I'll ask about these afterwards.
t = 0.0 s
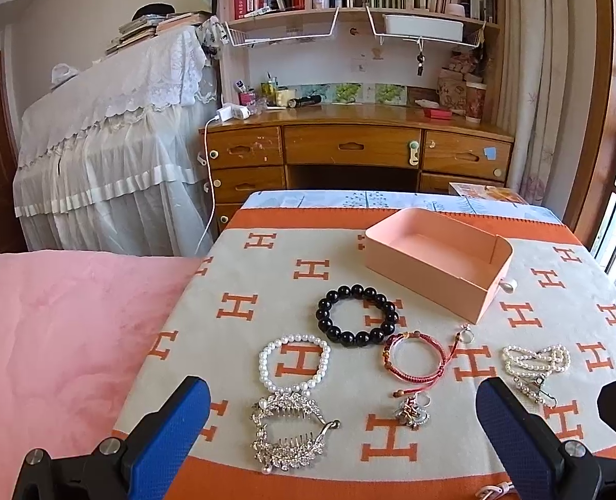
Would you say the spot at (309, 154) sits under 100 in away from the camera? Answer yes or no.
yes
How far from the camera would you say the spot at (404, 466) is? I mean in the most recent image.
Somewhere near 7.7 in.
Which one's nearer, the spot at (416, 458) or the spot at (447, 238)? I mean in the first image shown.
Looks like the spot at (416, 458).
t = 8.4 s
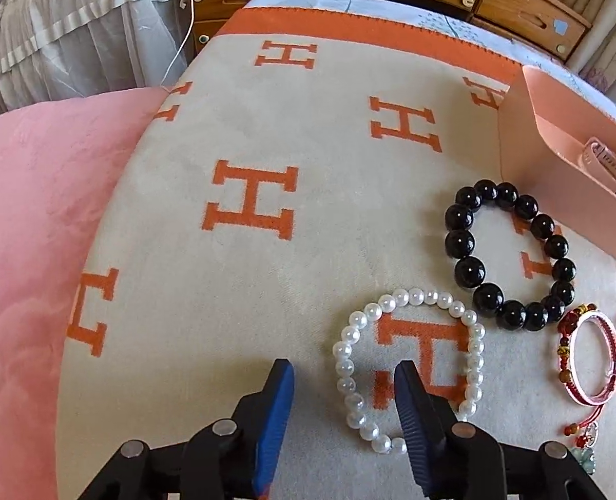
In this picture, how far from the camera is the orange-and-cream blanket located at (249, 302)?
Approximately 5.4 in.
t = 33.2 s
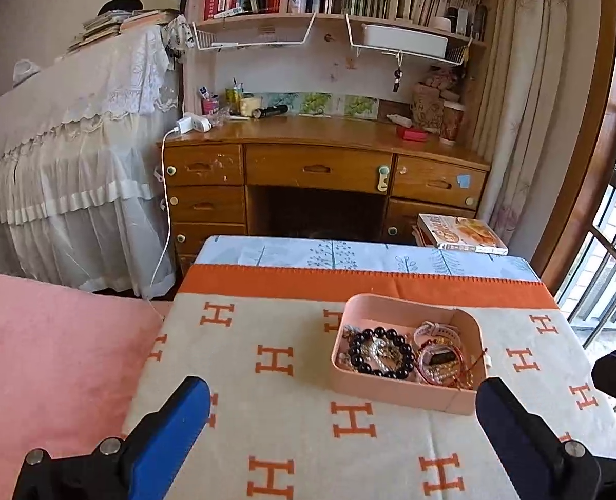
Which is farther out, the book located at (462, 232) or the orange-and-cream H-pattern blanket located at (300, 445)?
The book is farther.
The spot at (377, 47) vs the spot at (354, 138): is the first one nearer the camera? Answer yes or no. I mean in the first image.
no
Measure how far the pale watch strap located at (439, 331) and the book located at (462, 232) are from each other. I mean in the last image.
It's about 22.1 in.
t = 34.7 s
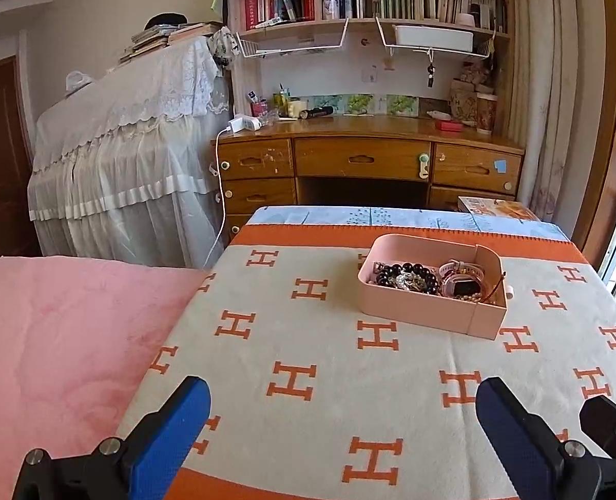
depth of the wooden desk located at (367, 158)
Estimated at 42.8 in.
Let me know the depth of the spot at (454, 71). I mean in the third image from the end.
Maybe 9.1 in.
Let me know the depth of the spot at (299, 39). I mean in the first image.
It's about 46.4 in away.
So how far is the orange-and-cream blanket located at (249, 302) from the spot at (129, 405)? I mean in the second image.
Approximately 3.0 in.
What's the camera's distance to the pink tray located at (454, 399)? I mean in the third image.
11.2 in from the camera.
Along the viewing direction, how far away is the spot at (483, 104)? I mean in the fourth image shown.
Somewhere near 40.4 in.
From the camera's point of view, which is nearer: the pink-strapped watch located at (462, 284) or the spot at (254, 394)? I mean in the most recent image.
The spot at (254, 394), I think.
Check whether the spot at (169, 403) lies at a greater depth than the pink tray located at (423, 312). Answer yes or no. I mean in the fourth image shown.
no
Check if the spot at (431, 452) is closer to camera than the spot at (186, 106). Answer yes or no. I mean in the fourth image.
yes
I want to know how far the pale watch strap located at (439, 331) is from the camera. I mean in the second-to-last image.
Around 15.5 in.
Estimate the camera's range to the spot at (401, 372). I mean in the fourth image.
11.6 in, roughly.
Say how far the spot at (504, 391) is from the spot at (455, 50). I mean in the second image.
Around 12.4 in.
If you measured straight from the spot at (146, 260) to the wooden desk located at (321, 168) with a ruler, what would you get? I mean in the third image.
~31.5 in
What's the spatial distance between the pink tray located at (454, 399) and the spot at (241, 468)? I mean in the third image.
It's about 9.3 in.
